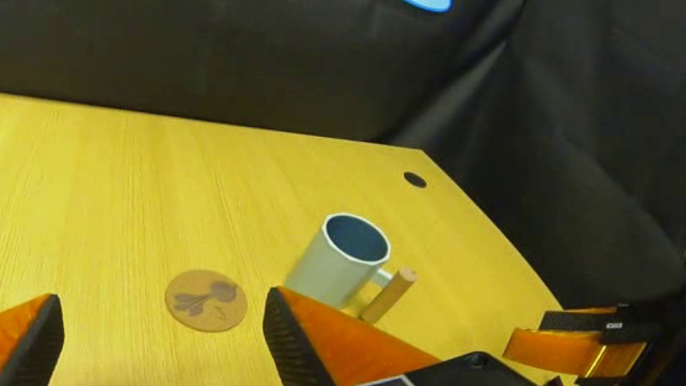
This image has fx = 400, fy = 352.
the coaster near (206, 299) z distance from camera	36.3 cm
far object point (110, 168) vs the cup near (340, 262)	point (110, 168)
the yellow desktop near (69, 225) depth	34.3 cm
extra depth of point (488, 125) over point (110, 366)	66.2 cm
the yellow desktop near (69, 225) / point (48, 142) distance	18.2 cm
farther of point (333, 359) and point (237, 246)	point (237, 246)
